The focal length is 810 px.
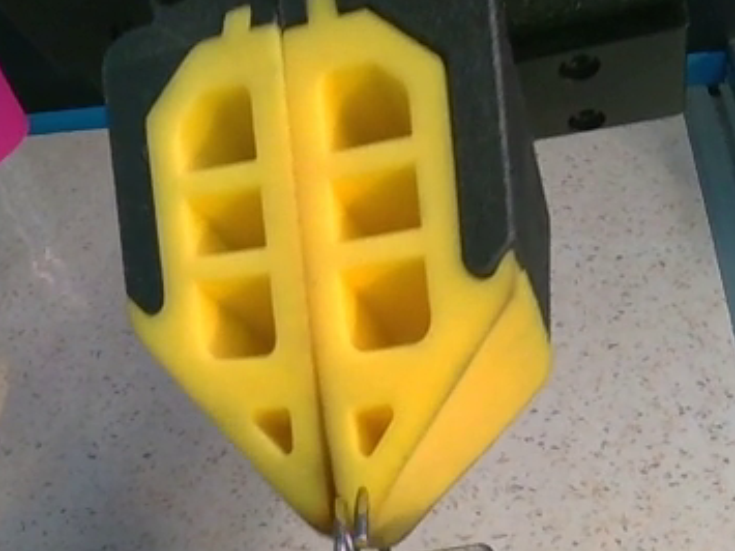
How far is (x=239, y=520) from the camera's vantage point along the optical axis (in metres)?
0.362

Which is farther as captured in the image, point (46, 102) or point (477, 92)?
point (46, 102)

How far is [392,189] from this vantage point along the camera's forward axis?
0.097 meters

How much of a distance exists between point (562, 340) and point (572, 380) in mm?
29

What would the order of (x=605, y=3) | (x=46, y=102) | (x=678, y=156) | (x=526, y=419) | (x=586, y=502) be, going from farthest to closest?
1. (x=46, y=102)
2. (x=678, y=156)
3. (x=526, y=419)
4. (x=586, y=502)
5. (x=605, y=3)

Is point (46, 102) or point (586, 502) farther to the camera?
point (46, 102)

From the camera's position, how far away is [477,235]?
91 millimetres

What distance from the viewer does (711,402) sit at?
14.67 inches

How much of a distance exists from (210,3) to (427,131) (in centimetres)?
3.5

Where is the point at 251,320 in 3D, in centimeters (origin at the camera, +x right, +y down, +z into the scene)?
(-1.5, 0.6, 10.6)

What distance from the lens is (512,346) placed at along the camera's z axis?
0.315 ft

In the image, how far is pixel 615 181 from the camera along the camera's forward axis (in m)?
0.534

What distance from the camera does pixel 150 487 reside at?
0.387 m

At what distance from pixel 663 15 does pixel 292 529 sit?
28.3 centimetres

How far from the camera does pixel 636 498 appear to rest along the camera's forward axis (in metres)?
0.338

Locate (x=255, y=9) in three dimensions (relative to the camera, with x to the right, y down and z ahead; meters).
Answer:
(-0.014, -0.033, 0.102)

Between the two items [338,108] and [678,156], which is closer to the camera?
[338,108]

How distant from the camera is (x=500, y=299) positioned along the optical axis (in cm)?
9.0

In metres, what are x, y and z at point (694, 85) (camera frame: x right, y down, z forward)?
(0.263, -0.152, 0.670)

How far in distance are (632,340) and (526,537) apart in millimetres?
131

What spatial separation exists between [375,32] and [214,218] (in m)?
0.031

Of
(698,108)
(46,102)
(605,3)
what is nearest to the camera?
(605,3)

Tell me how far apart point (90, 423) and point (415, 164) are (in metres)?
0.385
